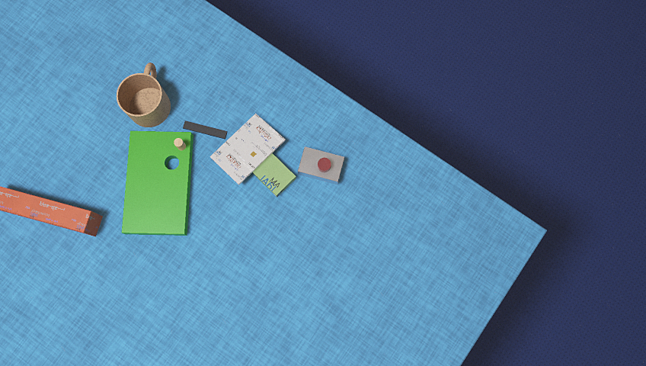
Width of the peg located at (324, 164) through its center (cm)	2.2
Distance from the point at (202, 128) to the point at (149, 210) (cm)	16.7
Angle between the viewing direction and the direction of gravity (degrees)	12
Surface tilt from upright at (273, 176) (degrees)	90
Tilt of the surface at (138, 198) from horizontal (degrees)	0
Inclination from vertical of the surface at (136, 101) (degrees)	89
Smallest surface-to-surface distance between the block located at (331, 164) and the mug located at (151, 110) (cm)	24.5
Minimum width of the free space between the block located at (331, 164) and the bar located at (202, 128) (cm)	13.8
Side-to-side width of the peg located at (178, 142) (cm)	1.5
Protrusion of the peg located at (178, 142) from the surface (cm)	2.6
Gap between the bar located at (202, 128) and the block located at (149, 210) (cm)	0.7
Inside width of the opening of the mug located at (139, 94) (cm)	7.0
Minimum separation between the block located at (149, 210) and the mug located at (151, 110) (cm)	1.2
